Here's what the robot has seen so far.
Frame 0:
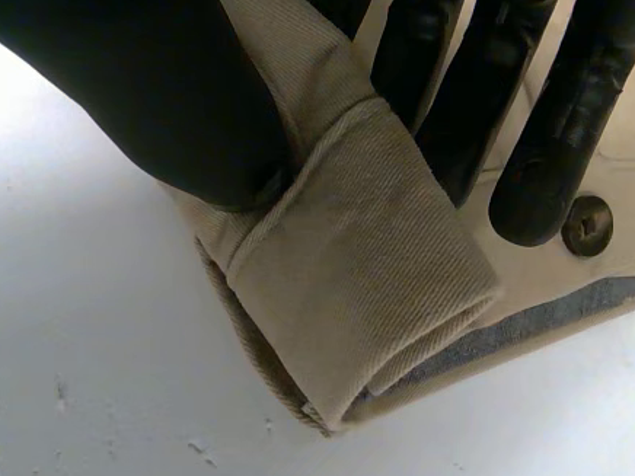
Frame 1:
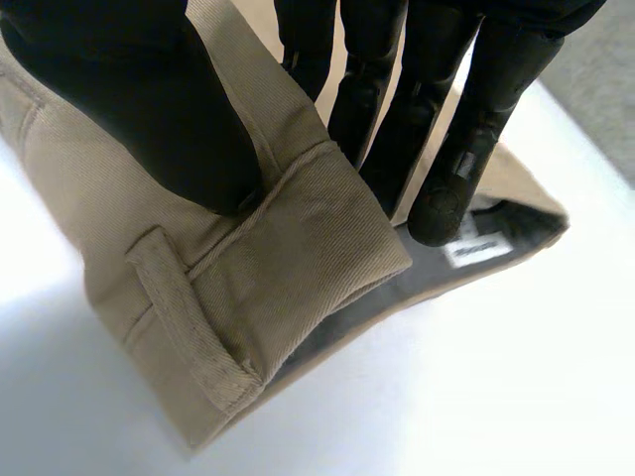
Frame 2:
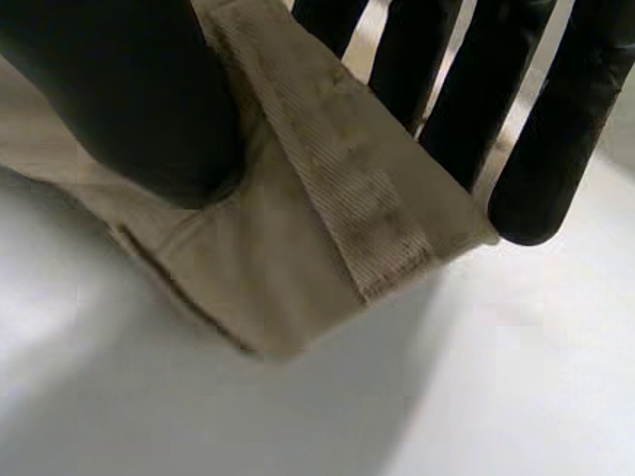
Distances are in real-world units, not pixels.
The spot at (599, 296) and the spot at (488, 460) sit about 164 millimeters from each other.
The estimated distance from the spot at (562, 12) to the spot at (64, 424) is 559 millimeters.
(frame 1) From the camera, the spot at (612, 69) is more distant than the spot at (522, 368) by 326 millimeters.
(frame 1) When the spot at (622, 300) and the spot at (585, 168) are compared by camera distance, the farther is the spot at (585, 168).
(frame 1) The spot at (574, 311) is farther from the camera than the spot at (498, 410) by 89 millimeters.
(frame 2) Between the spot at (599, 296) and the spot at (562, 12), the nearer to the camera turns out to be the spot at (599, 296).
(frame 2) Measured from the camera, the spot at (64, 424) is 137 millimeters away.
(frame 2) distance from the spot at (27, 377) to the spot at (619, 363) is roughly 250 millimeters
